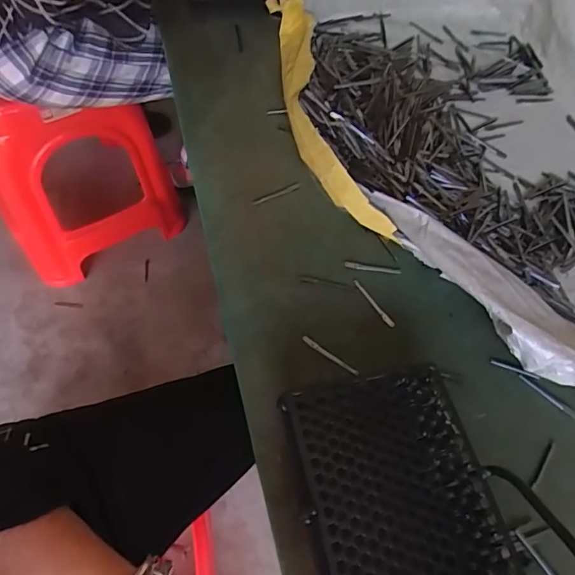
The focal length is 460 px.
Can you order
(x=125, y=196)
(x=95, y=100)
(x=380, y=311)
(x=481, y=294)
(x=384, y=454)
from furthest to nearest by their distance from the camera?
(x=125, y=196) → (x=95, y=100) → (x=380, y=311) → (x=481, y=294) → (x=384, y=454)

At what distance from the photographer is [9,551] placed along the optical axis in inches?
9.95

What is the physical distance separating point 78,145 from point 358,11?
947 mm

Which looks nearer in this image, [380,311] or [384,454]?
[384,454]

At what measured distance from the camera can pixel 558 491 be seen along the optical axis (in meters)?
0.427

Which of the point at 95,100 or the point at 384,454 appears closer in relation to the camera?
the point at 384,454

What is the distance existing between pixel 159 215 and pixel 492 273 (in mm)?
881

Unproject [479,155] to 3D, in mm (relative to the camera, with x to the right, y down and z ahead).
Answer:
(268, -184, 636)

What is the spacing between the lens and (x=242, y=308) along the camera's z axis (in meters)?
0.500

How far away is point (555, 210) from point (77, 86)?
770 millimetres

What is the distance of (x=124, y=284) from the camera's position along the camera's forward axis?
3.885ft

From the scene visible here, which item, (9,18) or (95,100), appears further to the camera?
(95,100)

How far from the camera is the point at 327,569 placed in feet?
1.332

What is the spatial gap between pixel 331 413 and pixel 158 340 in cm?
78.2

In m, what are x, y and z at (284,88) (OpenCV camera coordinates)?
(-0.004, -0.283, 0.649)

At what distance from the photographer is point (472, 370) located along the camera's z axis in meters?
0.492

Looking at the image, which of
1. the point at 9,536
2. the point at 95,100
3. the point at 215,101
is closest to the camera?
the point at 9,536

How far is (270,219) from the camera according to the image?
0.565m

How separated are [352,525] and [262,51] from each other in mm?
665

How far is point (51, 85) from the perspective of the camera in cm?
76.4

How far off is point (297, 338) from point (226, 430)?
151mm

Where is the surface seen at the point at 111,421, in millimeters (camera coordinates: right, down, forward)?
(-193, 147, 501)

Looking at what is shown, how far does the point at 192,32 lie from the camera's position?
718 millimetres
